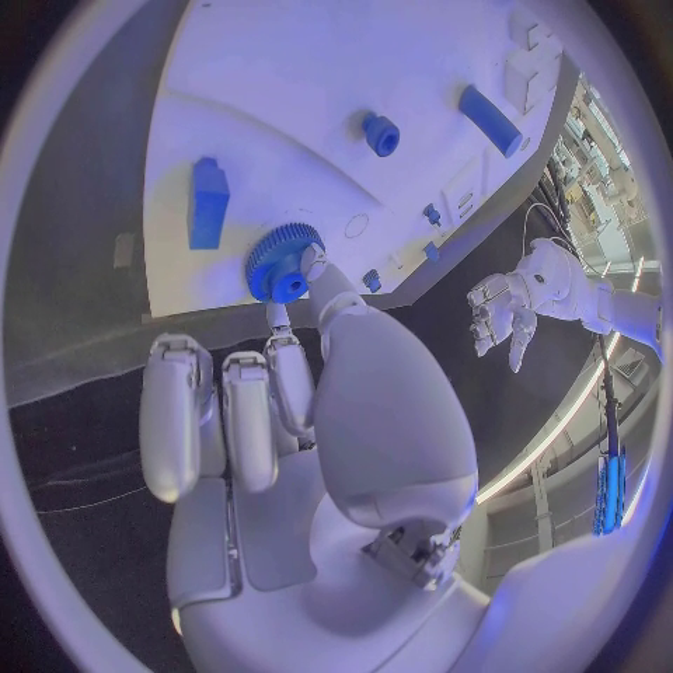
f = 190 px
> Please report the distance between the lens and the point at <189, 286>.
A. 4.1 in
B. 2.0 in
A.
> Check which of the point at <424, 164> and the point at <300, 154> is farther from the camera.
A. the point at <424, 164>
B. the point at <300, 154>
A.
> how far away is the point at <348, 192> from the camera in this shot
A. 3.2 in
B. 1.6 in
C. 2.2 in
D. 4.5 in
D.
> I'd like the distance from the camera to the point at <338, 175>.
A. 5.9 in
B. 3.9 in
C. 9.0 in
B.
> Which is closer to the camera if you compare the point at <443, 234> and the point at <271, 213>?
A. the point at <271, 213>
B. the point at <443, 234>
A.
